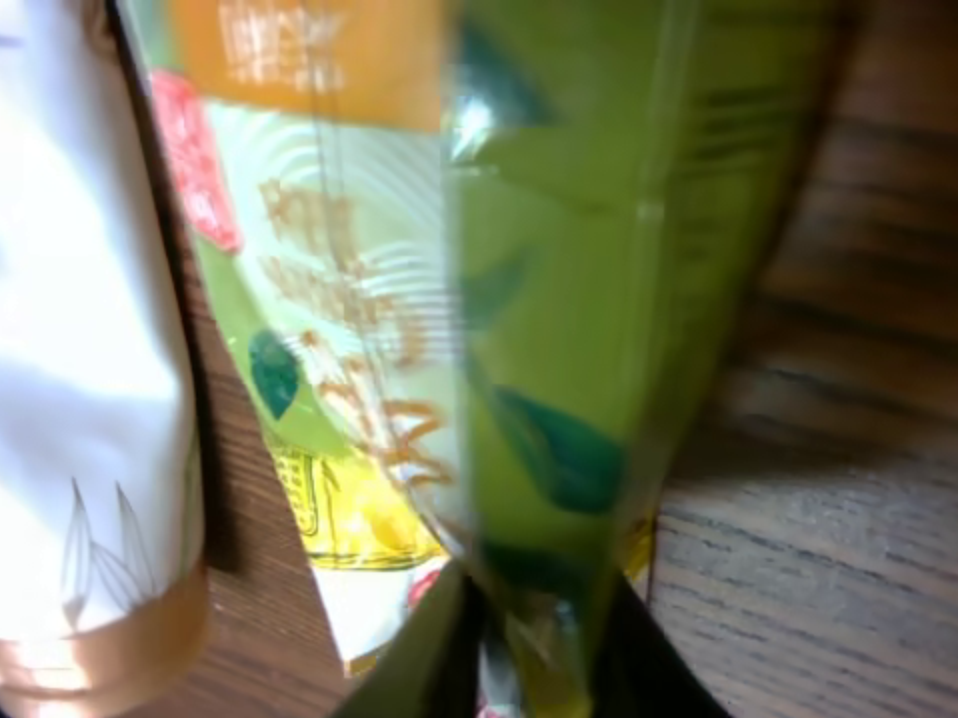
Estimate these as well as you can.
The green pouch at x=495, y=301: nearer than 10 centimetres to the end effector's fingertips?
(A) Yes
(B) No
A

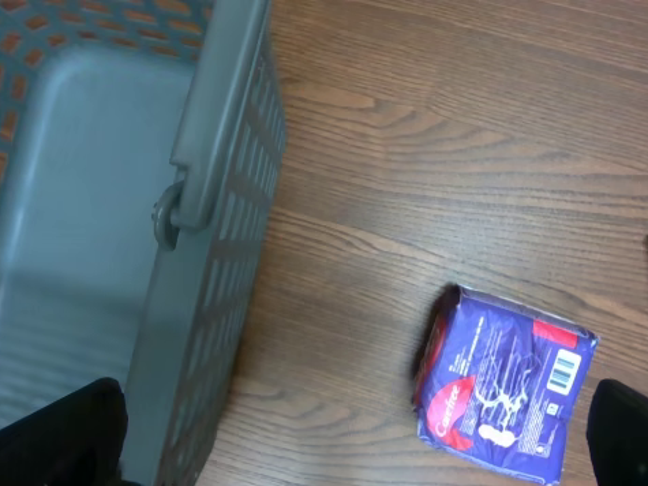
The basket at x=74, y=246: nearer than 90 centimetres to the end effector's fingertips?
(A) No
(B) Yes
B

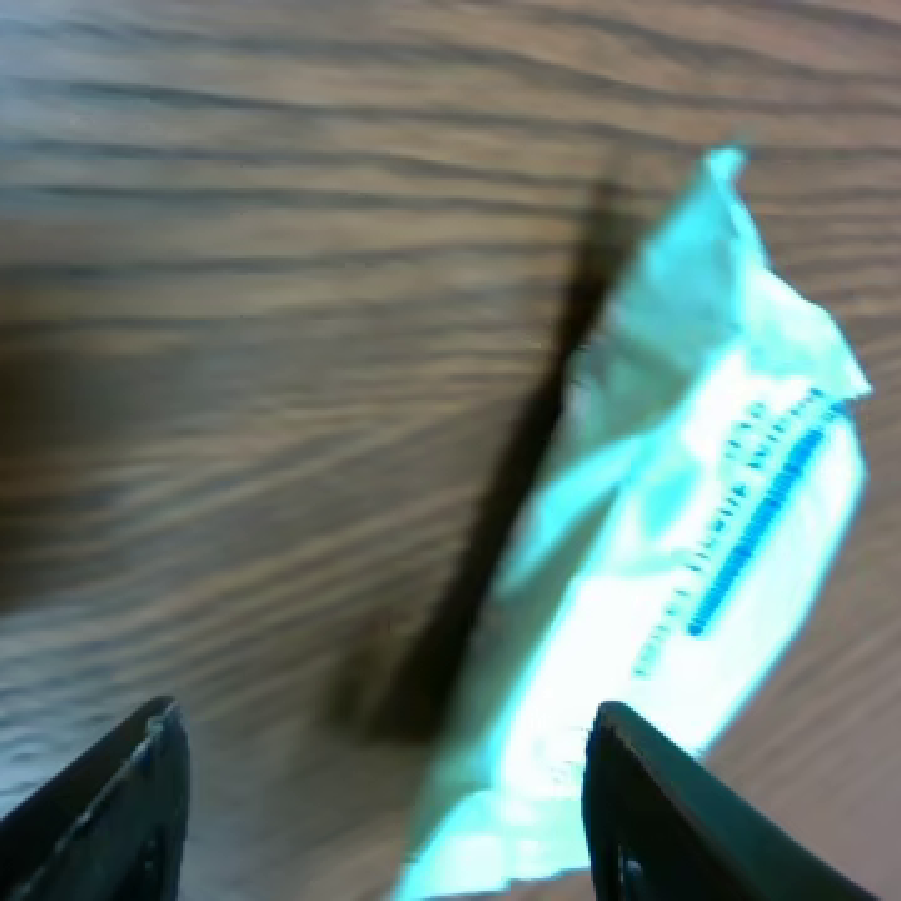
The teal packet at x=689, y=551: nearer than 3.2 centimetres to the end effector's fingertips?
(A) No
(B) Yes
A

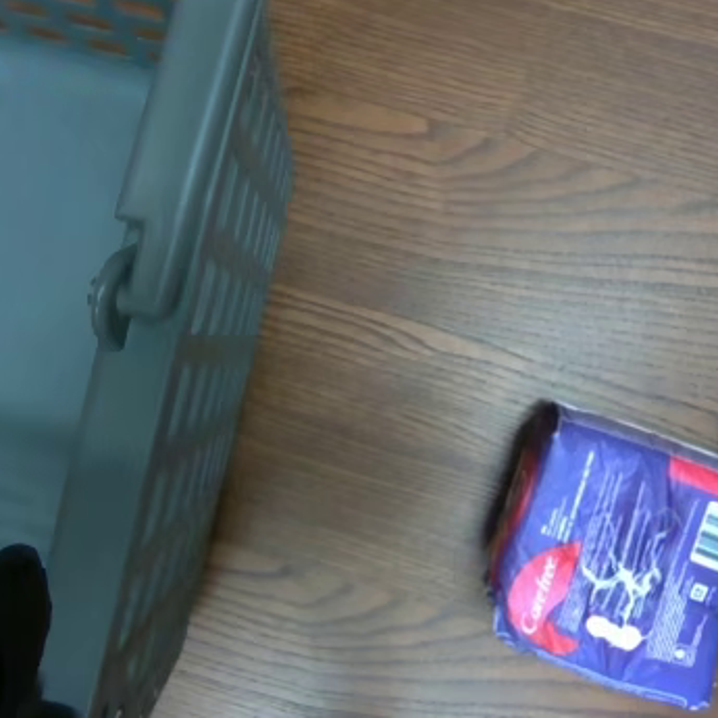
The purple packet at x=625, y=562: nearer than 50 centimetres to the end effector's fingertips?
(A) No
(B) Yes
B

